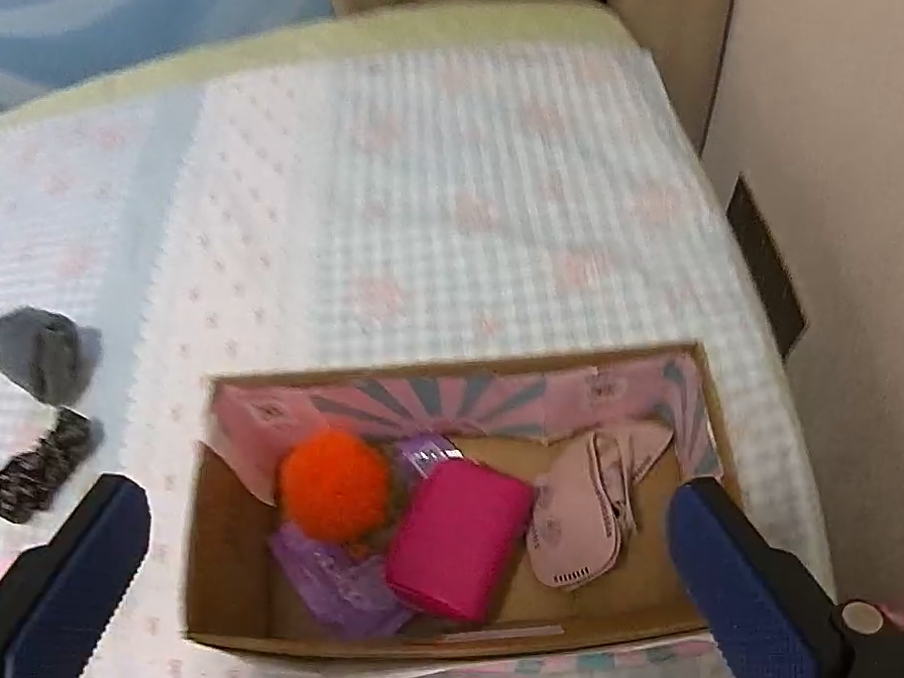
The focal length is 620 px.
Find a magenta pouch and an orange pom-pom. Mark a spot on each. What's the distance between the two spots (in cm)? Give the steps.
Magenta pouch: at (458, 553), depth: about 35.5 cm
Orange pom-pom: at (334, 484), depth: about 37.5 cm
Difference in the image plane: about 8.6 cm
Depth difference = 37.5 - 35.5 = 2.0 cm
Total distance = sqrt(difference in the image plane^2 + depth difference^2) = sqrt(8.6^2 + 2.0^2) = 8.8 cm
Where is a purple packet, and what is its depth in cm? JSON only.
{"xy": [337, 578], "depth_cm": 38.6}
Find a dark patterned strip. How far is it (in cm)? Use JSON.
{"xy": [44, 464], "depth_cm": 45.9}
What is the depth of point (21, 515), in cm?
45.1
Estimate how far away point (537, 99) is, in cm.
63.5
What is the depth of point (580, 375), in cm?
36.4
